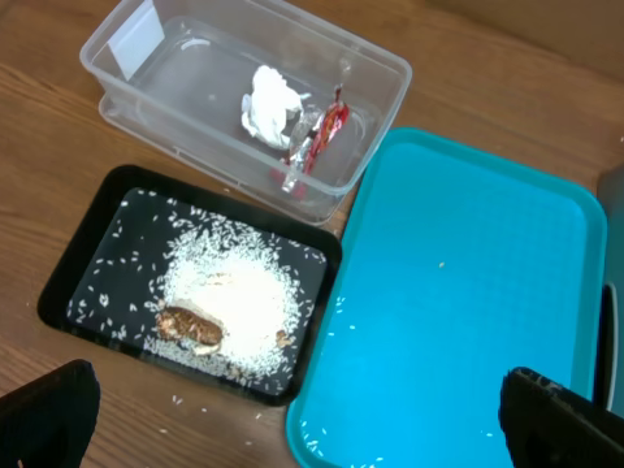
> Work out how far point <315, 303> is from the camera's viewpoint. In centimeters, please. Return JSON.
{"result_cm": 45.9}
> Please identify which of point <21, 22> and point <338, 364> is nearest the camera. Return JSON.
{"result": "point <338, 364>"}
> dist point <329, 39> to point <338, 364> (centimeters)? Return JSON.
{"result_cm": 36.2}
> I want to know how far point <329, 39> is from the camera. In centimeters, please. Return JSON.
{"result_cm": 48.4}
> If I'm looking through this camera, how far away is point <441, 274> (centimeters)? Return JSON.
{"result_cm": 49.0}
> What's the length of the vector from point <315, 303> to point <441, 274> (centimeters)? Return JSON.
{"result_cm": 15.1}
